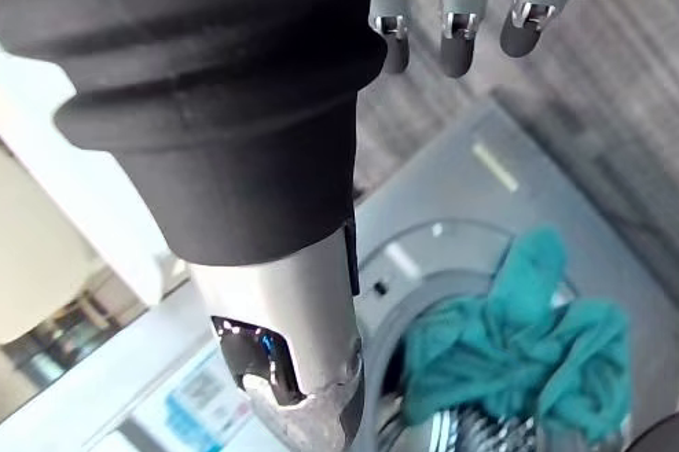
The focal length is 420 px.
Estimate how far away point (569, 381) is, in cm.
52.7
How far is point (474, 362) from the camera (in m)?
0.554
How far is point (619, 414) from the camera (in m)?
0.518
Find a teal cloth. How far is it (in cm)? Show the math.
Pixel: (505, 352)
Opposite edges: (513, 415), (531, 231)
Size in pixels = √((531 - 513)² + (415 - 231)²) = 185 px
Real size ≈ 24.6 cm
Distance = focal length × real size / size in pixels = 420 × 24.6 / 185 = 55.8 cm
